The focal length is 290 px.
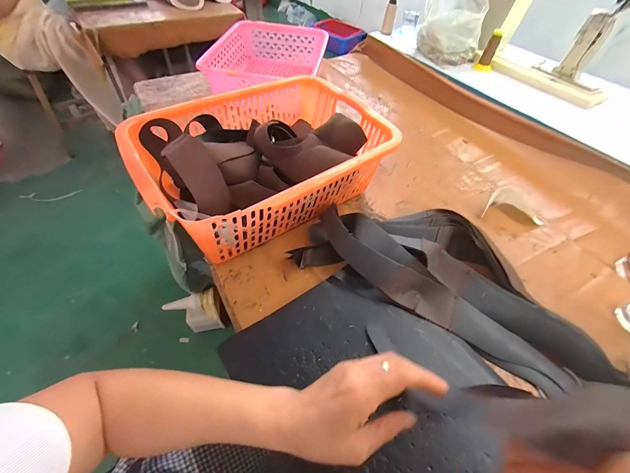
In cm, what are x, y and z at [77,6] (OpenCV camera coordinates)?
(-104.0, -100.7, 125.3)

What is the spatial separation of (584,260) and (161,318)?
132.0 cm

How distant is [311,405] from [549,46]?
8.484 feet

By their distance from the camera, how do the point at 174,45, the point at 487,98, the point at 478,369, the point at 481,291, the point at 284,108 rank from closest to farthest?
the point at 478,369 < the point at 481,291 < the point at 284,108 < the point at 487,98 < the point at 174,45

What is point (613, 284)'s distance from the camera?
542mm

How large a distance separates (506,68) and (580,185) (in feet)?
1.580

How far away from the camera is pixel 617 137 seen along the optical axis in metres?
0.778

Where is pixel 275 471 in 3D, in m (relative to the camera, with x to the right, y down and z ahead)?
(-0.058, 0.344, 0.419)

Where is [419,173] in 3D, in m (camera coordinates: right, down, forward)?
(0.262, -0.157, 0.716)

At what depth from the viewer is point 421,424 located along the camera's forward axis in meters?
0.370

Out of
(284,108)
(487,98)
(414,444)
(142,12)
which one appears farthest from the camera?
(142,12)

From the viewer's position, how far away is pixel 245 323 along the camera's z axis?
18.18 inches

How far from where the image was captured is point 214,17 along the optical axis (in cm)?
143.0

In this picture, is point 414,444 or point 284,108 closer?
point 414,444

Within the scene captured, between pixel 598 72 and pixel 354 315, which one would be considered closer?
pixel 354 315

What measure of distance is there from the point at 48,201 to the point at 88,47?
2.784ft

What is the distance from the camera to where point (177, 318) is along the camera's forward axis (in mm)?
1162

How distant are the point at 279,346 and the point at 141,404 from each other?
0.589ft

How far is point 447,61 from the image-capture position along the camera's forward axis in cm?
101.1

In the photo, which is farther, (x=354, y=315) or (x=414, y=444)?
(x=354, y=315)

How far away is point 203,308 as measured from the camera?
1031mm

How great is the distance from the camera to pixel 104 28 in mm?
1196

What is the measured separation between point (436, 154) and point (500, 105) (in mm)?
330
